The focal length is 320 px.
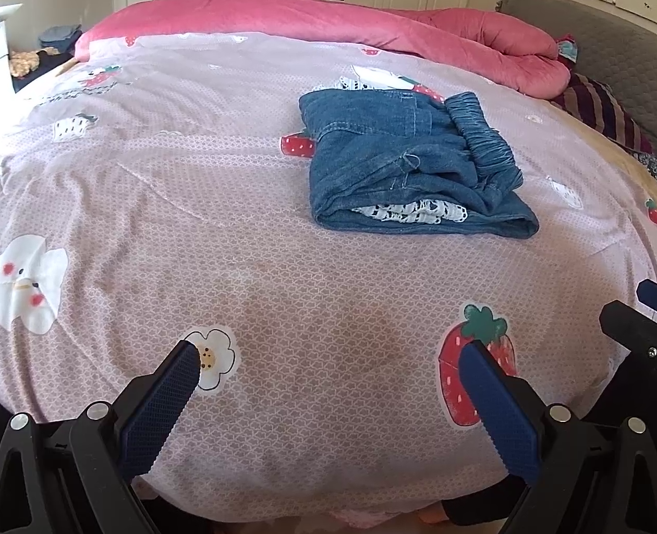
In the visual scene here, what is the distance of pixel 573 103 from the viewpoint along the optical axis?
76.7cm

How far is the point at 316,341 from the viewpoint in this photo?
0.518ft

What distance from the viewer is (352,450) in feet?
0.46

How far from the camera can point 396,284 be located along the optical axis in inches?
7.16

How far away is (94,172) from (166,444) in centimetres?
22.8

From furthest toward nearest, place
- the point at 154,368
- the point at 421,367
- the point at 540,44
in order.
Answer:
1. the point at 540,44
2. the point at 421,367
3. the point at 154,368

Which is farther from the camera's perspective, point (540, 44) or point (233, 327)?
point (540, 44)

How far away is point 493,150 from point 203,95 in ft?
1.13

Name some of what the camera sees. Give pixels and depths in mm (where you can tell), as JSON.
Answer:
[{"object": "pants", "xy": [406, 159], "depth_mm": 176}, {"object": "striped pillow", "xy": [598, 107]}, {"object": "bed", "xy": [275, 290], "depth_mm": 171}, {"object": "rolled pink quilt", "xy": [380, 29], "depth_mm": 620}, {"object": "grey headboard", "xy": [641, 81]}]

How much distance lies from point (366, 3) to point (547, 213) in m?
2.79

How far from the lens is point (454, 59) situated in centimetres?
67.0

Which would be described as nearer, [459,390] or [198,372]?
[198,372]

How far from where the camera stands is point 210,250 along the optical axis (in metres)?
0.18

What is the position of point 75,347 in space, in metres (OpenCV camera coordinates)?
(-0.138, 0.045, 0.131)

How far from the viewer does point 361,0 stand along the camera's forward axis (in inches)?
78.22

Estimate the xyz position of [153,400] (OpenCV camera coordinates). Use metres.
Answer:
(-0.047, 0.036, 0.072)

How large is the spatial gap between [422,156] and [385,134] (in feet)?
0.11

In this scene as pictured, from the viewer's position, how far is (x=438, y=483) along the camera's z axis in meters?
0.15
